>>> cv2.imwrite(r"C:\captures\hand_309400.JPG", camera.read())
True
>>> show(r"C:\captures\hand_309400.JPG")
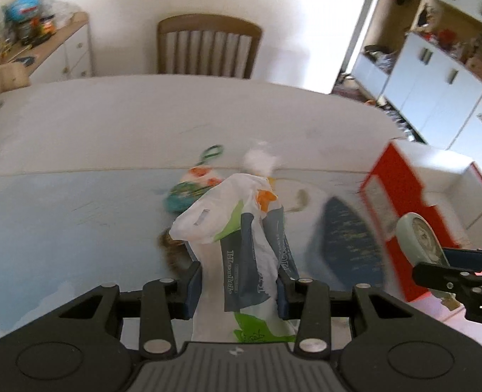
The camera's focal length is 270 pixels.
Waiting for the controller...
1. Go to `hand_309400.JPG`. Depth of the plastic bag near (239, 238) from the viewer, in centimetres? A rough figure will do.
14
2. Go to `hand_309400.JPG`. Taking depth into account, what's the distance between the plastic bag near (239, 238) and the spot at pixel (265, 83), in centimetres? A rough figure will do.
54
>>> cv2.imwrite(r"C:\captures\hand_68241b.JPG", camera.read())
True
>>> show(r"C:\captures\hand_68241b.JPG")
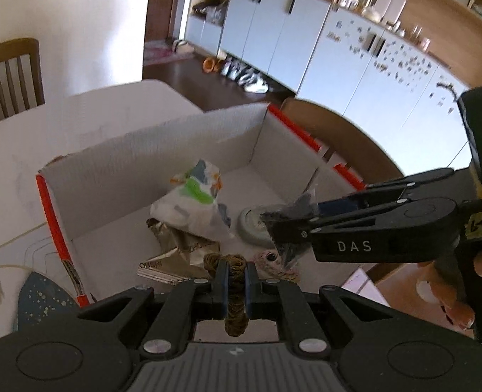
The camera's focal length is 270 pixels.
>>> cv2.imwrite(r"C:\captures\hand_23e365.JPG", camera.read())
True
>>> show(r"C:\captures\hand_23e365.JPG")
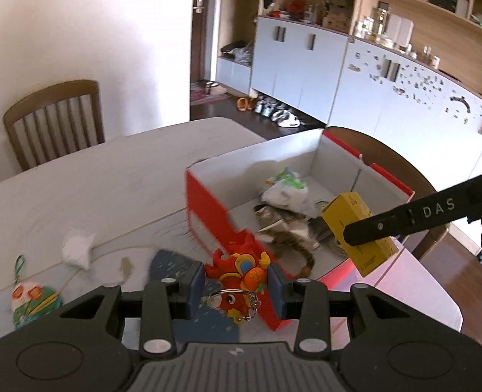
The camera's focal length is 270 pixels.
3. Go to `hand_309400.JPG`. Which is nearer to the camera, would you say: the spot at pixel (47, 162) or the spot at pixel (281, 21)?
spot at pixel (47, 162)
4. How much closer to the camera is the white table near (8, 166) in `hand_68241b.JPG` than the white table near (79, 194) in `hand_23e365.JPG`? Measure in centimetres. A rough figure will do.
14
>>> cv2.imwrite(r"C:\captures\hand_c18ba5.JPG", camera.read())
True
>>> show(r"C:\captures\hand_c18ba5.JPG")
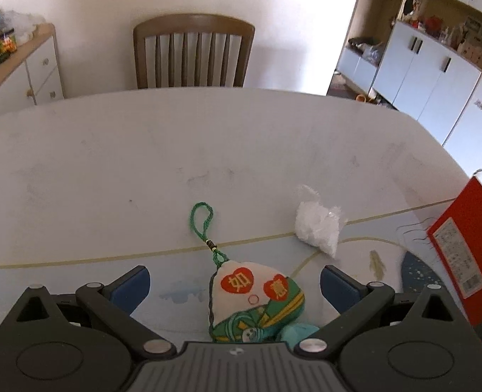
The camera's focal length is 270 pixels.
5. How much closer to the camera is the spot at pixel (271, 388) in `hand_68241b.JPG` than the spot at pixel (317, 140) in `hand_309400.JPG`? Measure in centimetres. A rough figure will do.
43
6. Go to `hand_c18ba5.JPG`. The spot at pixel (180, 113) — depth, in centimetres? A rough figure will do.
37
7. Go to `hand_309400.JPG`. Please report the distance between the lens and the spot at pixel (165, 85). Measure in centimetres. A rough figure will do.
52
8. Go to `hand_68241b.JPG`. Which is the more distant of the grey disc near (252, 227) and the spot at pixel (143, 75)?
spot at pixel (143, 75)
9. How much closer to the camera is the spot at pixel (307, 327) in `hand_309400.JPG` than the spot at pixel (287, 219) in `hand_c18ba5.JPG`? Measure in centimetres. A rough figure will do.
20
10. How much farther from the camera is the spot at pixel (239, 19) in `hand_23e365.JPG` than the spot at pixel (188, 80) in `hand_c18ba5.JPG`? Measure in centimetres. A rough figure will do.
167
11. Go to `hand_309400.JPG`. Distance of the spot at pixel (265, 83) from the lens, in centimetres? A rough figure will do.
59
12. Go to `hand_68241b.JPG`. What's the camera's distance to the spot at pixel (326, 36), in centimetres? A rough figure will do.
155
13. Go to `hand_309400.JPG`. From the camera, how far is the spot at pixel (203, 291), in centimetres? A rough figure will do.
13
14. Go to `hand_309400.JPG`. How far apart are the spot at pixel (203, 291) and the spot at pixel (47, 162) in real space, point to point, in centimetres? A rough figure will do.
36
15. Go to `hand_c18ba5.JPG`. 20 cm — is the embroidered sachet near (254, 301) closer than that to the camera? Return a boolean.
True
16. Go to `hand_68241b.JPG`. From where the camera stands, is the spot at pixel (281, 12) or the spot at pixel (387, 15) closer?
spot at pixel (387, 15)
